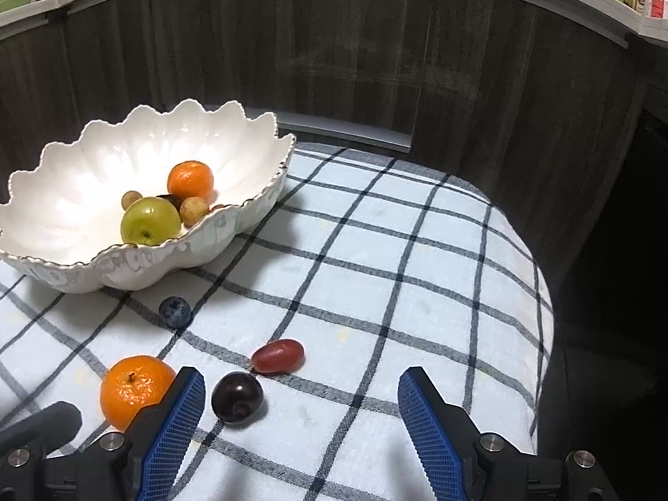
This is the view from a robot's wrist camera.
**Question:** Depth check: which is nearer the camera, the blueberry or the dark plum?
**Answer:** the dark plum

**Question:** What's the minimum gripper opening that fits around the red grape? No need to be exact.
**Answer:** 0.02 m

**Question:** How long is the red grape, as best you can tell? No need to be exact.
**Answer:** 0.03 m

**Question:** Need to know the nearer one: the mandarin or the red grape.
**Answer:** the mandarin

**Question:** What is the depth value of the white scalloped bowl? No need to be exact.
**Answer:** 0.31 m

